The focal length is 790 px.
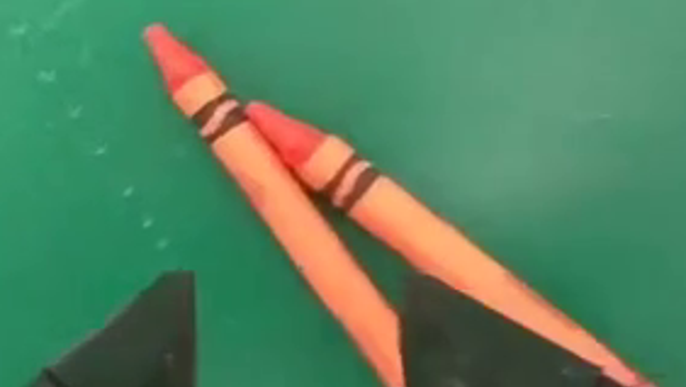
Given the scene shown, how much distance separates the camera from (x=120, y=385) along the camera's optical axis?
0.070m

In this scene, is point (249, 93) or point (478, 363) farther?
point (249, 93)

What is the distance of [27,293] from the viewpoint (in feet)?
0.476

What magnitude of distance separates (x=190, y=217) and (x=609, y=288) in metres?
0.076

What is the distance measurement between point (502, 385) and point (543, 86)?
0.268 ft

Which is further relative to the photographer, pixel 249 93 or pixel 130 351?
pixel 249 93

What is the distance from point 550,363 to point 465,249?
2.37 inches

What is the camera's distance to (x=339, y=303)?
0.140 meters

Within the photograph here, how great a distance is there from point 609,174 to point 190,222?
0.248 feet

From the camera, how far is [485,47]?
0.147 metres

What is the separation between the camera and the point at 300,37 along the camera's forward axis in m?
0.146

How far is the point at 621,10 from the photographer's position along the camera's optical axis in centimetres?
14.7

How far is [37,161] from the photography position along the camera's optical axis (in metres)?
0.145

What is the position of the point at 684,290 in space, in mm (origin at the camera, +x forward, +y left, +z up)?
(148, -59, -17)

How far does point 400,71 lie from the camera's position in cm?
14.6

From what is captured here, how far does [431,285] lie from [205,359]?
2.33 inches

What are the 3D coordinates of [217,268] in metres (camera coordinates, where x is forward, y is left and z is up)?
(0.146, 0.024, -0.014)

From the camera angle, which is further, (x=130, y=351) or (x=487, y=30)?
(x=487, y=30)

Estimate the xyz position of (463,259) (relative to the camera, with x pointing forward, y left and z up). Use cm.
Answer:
(14.1, -2.0, -1.1)

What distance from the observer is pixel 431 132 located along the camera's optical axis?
0.147 metres

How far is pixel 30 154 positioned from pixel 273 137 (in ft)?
0.155
